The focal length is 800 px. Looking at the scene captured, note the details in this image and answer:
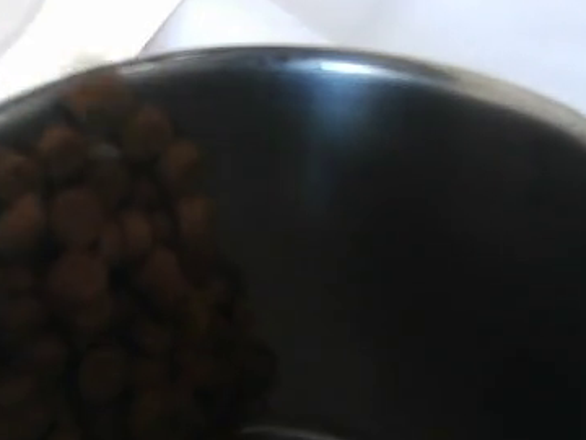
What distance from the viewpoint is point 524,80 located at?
522 millimetres

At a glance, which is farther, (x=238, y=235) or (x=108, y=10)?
(x=108, y=10)

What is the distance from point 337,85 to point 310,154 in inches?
0.42

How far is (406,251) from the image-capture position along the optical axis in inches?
4.71

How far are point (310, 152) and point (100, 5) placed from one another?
40.1cm

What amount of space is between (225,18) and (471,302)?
0.466 meters

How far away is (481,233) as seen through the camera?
113 mm

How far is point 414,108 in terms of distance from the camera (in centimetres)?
10.9

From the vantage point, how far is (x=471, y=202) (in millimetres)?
111

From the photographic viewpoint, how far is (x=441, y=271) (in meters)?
0.119

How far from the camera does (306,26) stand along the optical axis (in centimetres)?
54.6

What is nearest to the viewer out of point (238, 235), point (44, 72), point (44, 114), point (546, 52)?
point (44, 114)

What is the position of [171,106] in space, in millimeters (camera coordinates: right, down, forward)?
(-17, -16, 111)

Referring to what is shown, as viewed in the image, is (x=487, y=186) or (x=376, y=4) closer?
(x=487, y=186)

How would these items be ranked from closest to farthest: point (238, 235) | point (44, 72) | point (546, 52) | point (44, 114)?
point (44, 114) < point (238, 235) < point (44, 72) < point (546, 52)

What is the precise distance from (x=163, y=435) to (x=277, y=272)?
1.36 inches

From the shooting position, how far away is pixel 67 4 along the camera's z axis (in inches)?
17.67

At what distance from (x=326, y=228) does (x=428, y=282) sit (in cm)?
1.7

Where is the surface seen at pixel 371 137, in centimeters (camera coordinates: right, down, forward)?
(1.1, -1.1, 11.2)

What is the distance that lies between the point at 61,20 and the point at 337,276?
377 mm

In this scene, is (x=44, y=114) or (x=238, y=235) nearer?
(x=44, y=114)

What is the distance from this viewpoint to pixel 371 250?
0.397 feet

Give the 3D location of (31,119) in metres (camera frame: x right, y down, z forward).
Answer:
(-0.033, -0.013, 0.099)
